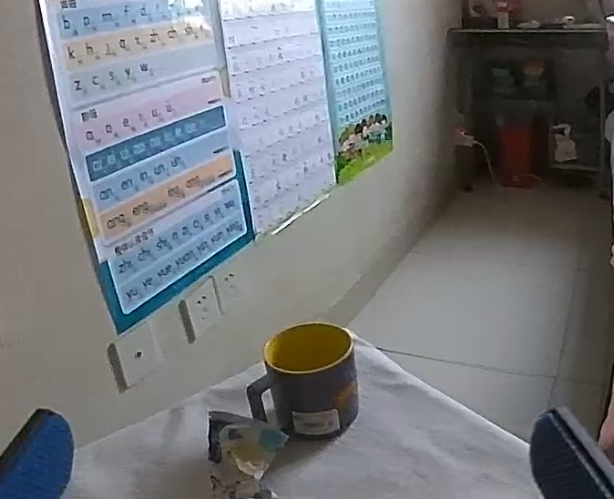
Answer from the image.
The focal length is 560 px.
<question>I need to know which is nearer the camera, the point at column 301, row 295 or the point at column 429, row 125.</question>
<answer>The closer one is the point at column 301, row 295.</answer>
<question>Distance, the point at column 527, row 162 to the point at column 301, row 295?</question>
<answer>Straight line: 1.51 m.</answer>
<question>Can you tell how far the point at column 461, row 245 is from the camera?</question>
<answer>The depth is 1.92 m.</answer>
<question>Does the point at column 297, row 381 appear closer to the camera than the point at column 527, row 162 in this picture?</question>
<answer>Yes</answer>
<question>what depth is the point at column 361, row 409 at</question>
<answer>Depth: 0.54 m.</answer>
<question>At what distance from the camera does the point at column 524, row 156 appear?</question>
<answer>2.34 m.</answer>
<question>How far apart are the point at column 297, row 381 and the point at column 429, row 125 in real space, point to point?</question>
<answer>roughly 1.71 m</answer>
